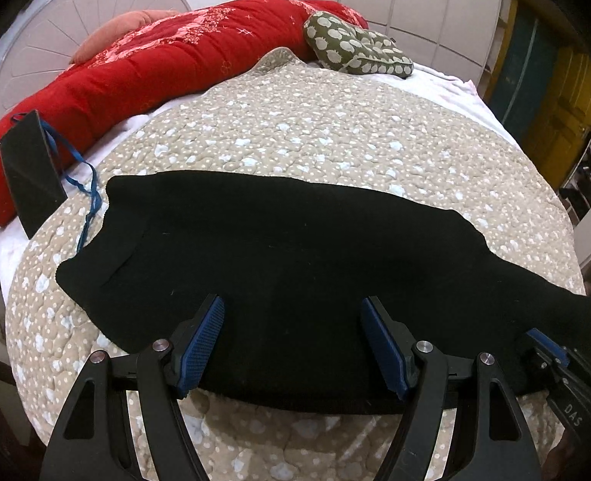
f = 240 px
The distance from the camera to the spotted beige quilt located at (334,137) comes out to 26.1 centimeters.
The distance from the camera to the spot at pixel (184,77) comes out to 29.7 centimeters.
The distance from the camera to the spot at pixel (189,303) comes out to 11.3 centimeters.
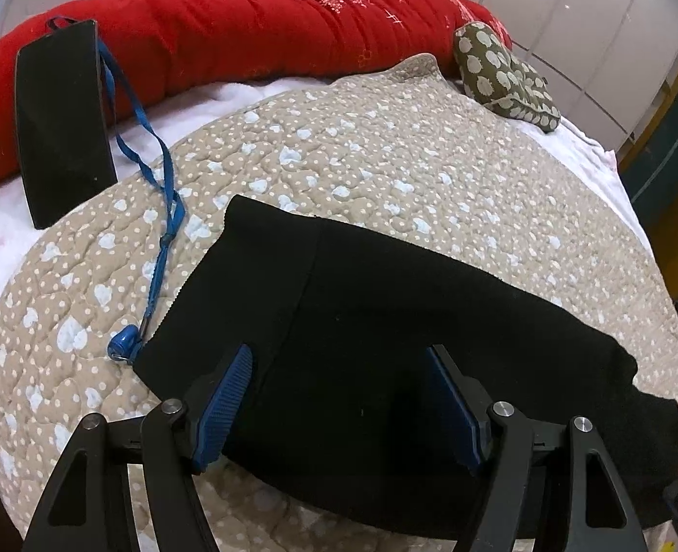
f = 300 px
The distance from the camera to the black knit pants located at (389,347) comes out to 13.1 centimeters.
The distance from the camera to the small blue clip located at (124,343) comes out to 10.0 centimeters.
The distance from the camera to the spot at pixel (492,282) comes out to 15.8 centimeters.
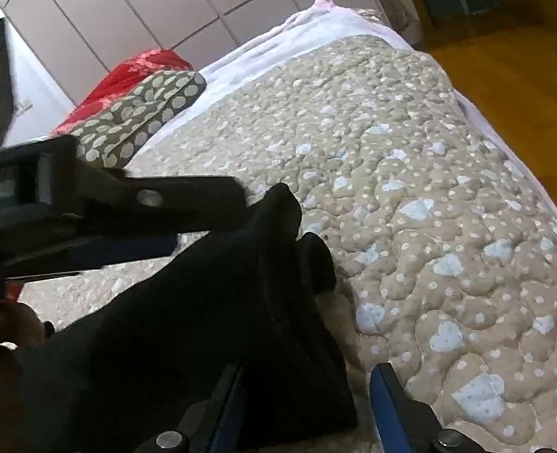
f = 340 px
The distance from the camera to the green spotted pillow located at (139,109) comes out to 82.7 centimeters.
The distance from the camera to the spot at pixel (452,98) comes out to 26.2 centimeters.
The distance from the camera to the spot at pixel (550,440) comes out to 6.3 centimeters.
